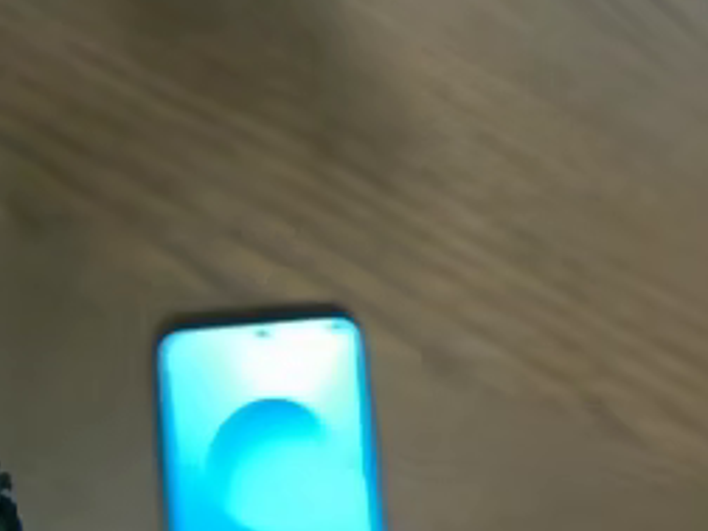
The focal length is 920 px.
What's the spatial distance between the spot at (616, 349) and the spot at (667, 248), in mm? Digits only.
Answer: 61
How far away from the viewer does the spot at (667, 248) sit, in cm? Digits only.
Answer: 42.8
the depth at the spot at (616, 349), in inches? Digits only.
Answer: 16.0
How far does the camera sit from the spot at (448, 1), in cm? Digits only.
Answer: 39.9
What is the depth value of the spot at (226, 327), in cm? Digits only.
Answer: 33.4
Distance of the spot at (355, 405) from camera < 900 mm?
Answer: Yes
